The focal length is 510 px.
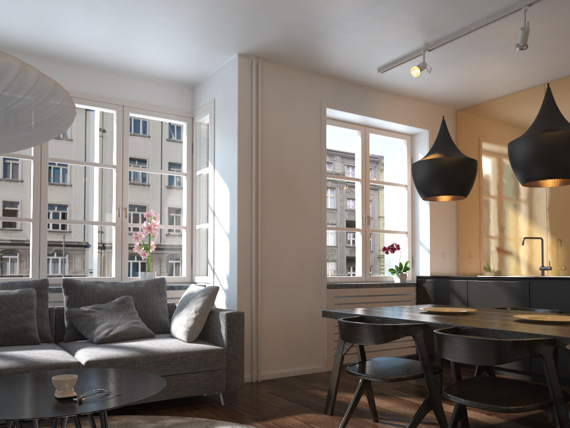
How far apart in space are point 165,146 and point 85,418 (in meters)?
53.3

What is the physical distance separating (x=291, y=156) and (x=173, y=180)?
2010 inches

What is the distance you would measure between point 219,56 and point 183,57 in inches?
12.5

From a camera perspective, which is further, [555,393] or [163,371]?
[163,371]

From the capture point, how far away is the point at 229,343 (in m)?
3.54

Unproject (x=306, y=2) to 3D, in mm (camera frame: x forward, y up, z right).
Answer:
(3635, 1448, 147)

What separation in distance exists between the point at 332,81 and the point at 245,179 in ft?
4.64

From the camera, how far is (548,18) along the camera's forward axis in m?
3.86

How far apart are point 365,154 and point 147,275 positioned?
8.48 ft

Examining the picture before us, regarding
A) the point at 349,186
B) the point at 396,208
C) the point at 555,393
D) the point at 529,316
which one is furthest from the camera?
the point at 349,186

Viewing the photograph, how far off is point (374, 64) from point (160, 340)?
3.02 metres

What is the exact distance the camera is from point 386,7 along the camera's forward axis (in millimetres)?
3697

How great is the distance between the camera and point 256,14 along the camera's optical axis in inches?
149

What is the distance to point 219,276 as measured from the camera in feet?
14.9

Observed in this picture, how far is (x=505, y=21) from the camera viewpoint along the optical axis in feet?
12.8

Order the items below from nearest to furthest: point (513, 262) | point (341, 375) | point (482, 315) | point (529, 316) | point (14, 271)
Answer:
point (529, 316) < point (482, 315) < point (341, 375) < point (513, 262) < point (14, 271)

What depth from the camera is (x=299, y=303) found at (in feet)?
15.0

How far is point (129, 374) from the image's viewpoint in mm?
2284

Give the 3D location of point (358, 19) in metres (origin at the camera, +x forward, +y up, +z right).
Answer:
(3.87, 1.42, 0.54)

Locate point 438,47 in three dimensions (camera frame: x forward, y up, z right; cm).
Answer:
(426, 135, 125)

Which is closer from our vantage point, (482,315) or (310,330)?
(482,315)

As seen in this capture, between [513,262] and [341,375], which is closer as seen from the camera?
[341,375]

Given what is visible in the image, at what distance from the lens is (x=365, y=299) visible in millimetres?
5007
